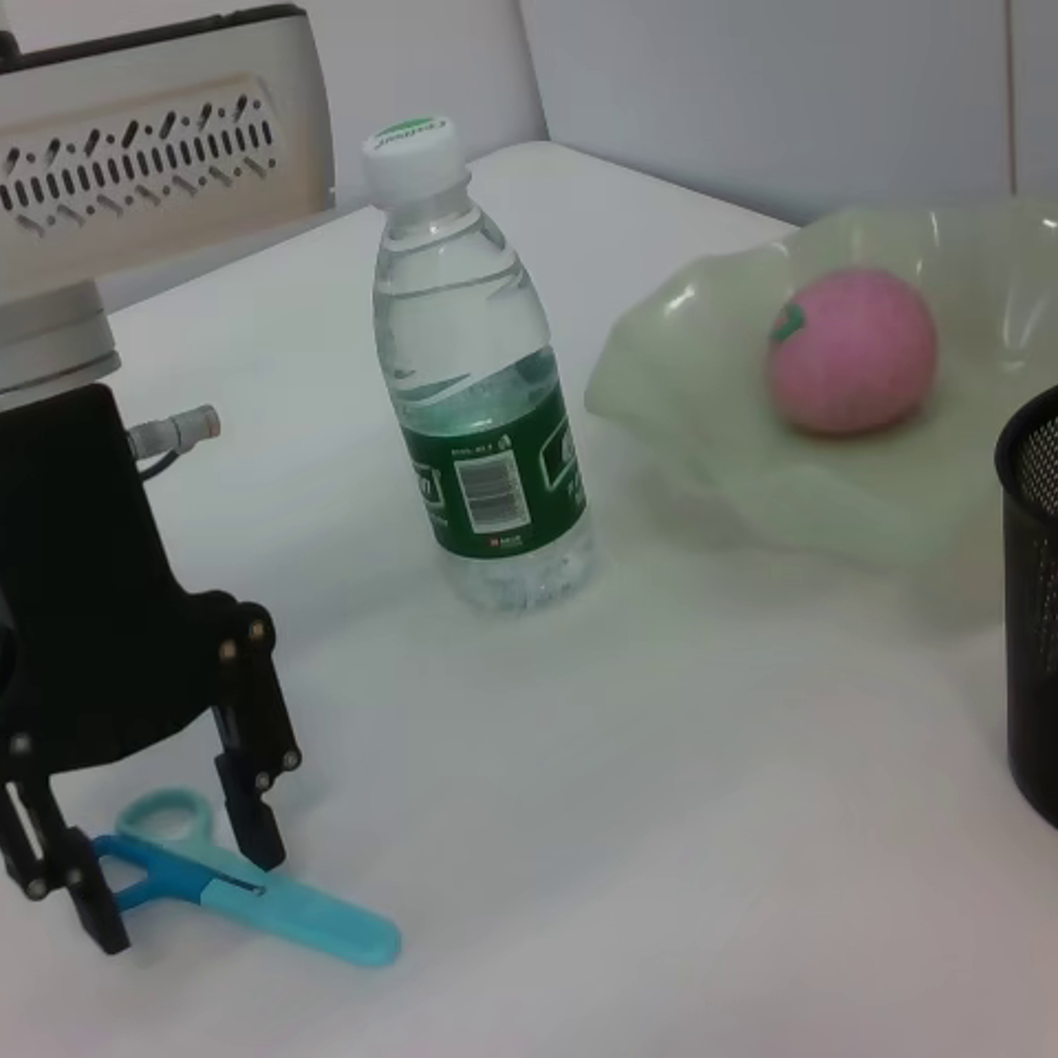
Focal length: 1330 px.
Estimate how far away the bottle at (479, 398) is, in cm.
47.6
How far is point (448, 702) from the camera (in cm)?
47.2
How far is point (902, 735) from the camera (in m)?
0.404
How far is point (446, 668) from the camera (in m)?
0.487
